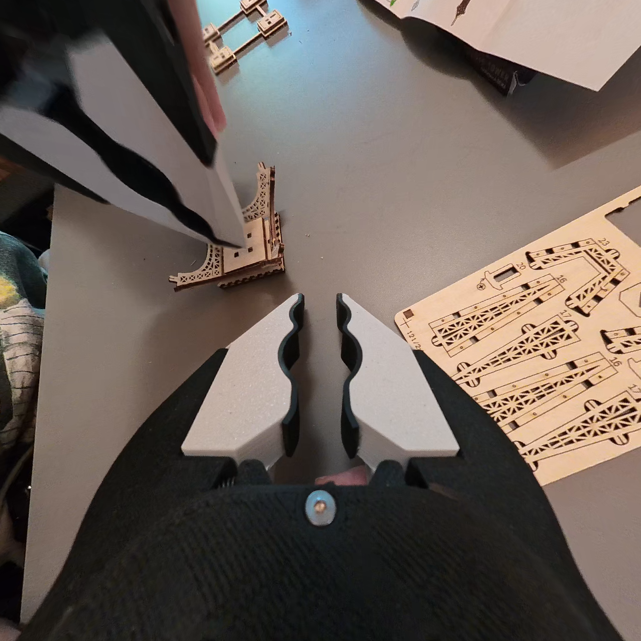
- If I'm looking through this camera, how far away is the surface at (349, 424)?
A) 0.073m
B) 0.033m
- A
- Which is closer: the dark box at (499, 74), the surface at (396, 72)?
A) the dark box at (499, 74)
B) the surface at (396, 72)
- A
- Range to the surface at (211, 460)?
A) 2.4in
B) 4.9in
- A
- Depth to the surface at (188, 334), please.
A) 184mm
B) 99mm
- A
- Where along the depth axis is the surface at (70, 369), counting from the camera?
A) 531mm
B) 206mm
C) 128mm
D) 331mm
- B
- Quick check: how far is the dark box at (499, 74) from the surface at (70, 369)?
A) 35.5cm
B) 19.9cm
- A
